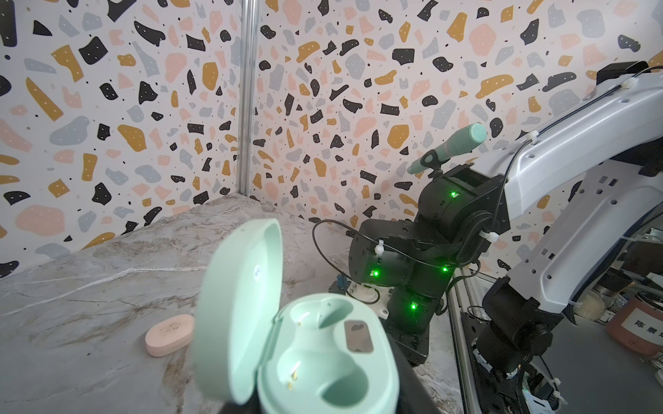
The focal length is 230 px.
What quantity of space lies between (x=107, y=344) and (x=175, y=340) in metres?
0.094

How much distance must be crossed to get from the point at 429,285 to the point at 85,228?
25.19 inches

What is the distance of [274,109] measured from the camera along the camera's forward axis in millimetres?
748

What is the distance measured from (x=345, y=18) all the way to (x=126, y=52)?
0.503m

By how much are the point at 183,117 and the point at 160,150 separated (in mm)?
99

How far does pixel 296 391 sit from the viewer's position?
6.2 centimetres

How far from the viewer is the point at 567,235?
308 millimetres

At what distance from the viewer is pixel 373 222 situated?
266 mm

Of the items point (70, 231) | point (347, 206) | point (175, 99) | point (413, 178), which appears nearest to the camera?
point (70, 231)

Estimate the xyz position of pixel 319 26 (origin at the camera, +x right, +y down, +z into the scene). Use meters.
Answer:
(-0.020, -0.495, 0.633)

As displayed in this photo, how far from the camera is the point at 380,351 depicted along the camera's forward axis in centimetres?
7.1

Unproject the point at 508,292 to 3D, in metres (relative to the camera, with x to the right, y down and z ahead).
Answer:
(0.287, 0.109, 0.365)

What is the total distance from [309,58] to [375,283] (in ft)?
2.149

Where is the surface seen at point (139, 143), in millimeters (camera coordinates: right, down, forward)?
(-414, -155, 508)

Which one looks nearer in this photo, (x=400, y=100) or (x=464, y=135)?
(x=464, y=135)

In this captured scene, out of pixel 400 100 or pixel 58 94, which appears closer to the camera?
pixel 58 94

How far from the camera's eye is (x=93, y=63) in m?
0.400

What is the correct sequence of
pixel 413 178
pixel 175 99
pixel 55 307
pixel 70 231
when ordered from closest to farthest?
pixel 55 307, pixel 70 231, pixel 175 99, pixel 413 178

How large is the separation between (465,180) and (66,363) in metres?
0.523

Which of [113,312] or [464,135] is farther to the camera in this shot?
[464,135]

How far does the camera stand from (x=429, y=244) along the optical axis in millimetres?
246

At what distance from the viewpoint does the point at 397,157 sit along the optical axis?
672 mm

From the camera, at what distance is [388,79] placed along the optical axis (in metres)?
0.622
